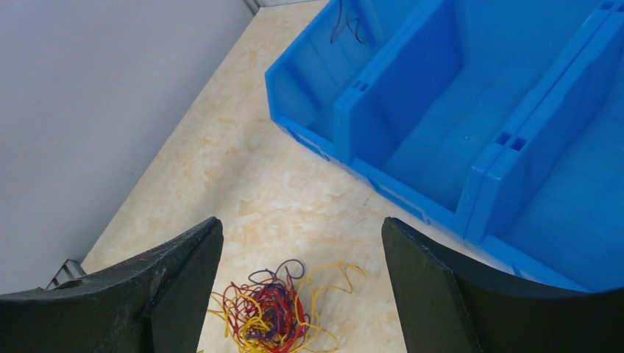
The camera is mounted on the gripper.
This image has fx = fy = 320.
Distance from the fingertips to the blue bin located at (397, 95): 0.253 m.
